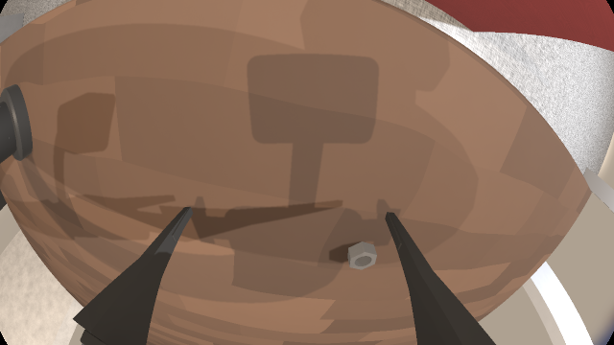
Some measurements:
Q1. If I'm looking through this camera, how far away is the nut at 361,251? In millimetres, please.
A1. 138 mm

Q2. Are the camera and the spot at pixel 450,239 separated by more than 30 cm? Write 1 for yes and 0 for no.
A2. 0

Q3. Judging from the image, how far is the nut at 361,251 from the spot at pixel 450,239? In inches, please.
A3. 3.5 in

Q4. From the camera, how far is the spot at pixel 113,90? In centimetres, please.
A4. 8.5 cm

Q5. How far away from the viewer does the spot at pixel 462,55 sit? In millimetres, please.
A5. 82 mm

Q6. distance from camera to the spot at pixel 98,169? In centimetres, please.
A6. 11.1 cm

